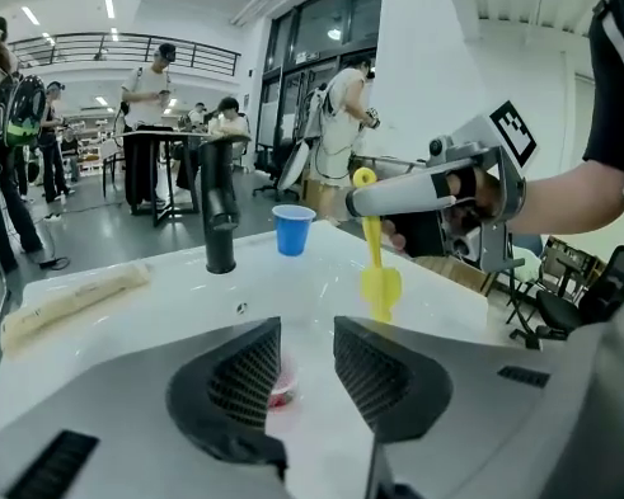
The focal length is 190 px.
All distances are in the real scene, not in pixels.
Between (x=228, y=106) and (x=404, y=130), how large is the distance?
2201 millimetres

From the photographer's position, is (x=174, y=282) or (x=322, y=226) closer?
(x=174, y=282)

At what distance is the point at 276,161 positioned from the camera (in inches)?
94.78

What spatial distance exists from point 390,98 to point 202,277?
2.861 meters

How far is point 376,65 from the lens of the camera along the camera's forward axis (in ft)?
6.055

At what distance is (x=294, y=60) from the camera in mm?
3059

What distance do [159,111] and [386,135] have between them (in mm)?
2650

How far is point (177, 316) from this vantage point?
0.193m

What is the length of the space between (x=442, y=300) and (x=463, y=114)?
2392 millimetres

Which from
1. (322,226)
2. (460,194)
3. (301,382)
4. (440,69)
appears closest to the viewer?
(460,194)

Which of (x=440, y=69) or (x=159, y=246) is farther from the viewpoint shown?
(x=440, y=69)

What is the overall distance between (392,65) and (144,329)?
3.188m

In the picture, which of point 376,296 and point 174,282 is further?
point 174,282

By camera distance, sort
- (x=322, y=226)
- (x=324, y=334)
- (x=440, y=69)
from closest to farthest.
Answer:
(x=324, y=334) < (x=322, y=226) < (x=440, y=69)

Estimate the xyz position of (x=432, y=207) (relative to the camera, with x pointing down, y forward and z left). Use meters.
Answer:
(-0.031, 0.133, -0.095)

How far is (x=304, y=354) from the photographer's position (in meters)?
0.199

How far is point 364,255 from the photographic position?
15.28 inches

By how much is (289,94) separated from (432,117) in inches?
130.66

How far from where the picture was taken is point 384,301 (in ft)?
0.531

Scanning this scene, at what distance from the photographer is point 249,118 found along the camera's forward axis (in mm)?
4269

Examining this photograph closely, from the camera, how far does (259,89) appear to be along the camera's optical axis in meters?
3.960

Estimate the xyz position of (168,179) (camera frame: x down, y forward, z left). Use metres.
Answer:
(-0.672, 1.581, 1.462)

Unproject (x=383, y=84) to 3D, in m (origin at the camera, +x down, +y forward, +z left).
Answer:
(-2.184, 1.911, -0.973)
